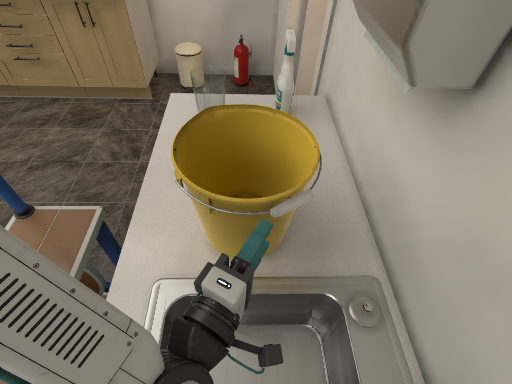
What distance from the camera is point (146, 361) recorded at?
0.275 metres

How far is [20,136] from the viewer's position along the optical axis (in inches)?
91.87

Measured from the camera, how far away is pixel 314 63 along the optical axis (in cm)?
226.4

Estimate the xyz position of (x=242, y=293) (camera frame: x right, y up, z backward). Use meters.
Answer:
(-0.016, -0.117, -0.332)

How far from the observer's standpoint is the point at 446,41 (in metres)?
0.357

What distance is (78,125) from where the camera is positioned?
8.056ft

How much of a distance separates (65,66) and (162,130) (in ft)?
6.982

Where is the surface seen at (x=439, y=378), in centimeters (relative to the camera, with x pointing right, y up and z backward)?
(31.3, -31.8, -49.1)

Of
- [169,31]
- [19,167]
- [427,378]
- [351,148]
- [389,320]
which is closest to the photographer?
[427,378]

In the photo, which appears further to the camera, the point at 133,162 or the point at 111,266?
the point at 133,162

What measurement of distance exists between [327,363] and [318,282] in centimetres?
21.1

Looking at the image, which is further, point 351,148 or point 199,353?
point 351,148

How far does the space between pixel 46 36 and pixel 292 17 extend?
1.921 meters

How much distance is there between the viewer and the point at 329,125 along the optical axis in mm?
1042

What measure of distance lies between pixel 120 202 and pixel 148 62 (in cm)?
145.7

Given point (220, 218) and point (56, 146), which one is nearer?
point (220, 218)

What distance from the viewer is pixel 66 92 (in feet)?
8.823

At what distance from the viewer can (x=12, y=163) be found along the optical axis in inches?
83.79

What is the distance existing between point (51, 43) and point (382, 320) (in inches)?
116.09

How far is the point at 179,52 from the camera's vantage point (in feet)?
8.649

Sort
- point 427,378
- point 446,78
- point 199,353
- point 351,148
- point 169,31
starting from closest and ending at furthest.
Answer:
point 199,353 < point 446,78 < point 427,378 < point 351,148 < point 169,31

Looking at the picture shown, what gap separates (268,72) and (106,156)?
1891mm

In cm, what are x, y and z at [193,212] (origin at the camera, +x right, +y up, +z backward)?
(-16.6, -5.4, -76.2)
